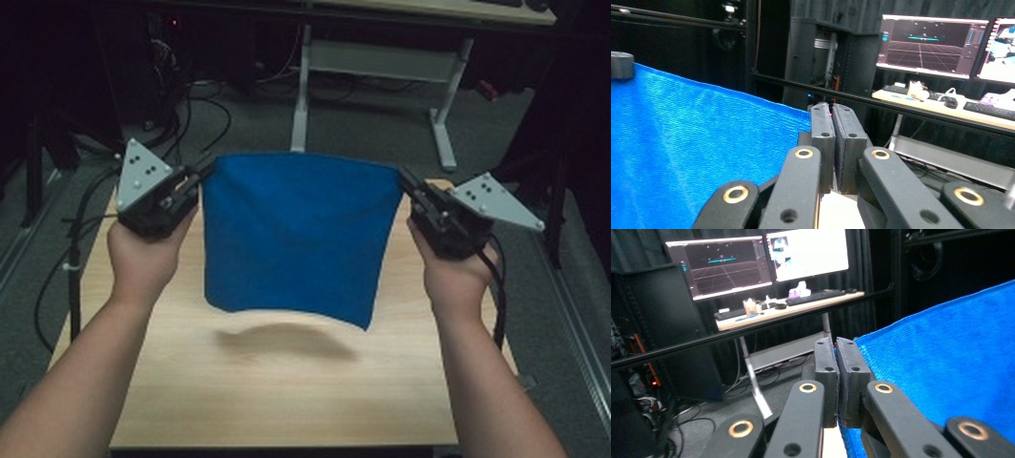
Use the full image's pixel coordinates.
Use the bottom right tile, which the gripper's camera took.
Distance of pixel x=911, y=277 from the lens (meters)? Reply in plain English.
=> The z-distance from the camera to pixel x=911, y=277 is 1.45 m.
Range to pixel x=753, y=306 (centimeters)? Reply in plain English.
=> From where the picture was taken, pixel x=753, y=306 is about 124 cm away.
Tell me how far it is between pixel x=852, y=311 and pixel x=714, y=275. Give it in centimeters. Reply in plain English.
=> The straight-line distance between pixel x=852, y=311 and pixel x=714, y=275 is 159 cm.
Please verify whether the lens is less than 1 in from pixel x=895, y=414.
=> No
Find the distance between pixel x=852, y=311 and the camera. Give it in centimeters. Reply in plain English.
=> The z-distance from the camera to pixel x=852, y=311 is 249 cm.
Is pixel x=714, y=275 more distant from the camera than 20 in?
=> Yes
